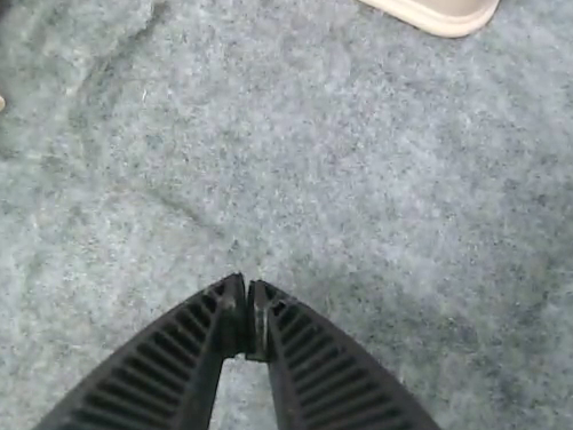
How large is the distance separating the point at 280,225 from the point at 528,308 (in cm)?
8.1

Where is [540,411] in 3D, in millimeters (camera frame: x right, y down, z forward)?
(73, 57, 151)

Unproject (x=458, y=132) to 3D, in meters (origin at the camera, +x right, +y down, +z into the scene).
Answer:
(0.059, -0.029, 0.178)

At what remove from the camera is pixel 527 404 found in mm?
151

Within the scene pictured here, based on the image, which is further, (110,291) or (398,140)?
(398,140)

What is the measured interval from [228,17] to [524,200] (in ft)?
0.396

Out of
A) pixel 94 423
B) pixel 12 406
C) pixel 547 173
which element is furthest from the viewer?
pixel 547 173

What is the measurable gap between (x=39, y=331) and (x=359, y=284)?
0.314 ft

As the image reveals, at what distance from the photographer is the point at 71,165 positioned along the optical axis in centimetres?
16.6

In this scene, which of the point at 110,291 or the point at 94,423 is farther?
the point at 110,291

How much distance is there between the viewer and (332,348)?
0.101 meters

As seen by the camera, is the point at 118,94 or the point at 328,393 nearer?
the point at 328,393

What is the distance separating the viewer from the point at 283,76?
0.180m

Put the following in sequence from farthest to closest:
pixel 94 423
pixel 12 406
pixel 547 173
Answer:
1. pixel 547 173
2. pixel 12 406
3. pixel 94 423

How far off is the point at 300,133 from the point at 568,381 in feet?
0.368

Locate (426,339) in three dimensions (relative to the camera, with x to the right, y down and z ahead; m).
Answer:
(0.042, 0.037, 0.156)

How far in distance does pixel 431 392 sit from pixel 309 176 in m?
0.076

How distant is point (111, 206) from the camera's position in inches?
6.43

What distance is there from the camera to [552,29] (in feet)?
0.624

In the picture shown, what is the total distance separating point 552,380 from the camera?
0.153m

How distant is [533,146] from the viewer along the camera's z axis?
0.177 metres

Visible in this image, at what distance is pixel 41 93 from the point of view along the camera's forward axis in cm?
17.3

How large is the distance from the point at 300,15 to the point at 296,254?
3.50 inches
